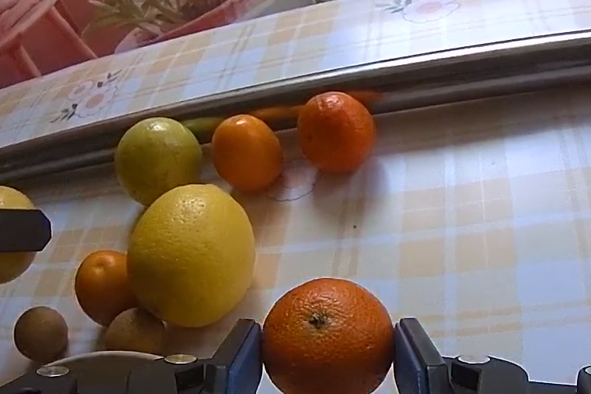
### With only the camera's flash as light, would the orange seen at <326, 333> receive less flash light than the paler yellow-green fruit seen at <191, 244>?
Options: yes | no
no

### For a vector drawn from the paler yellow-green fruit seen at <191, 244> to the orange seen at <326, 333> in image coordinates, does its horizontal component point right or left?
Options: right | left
right

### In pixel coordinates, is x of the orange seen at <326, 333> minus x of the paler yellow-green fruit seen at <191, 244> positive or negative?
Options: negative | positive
positive

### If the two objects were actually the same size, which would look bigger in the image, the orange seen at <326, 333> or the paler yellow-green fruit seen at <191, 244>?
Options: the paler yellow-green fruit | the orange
the orange

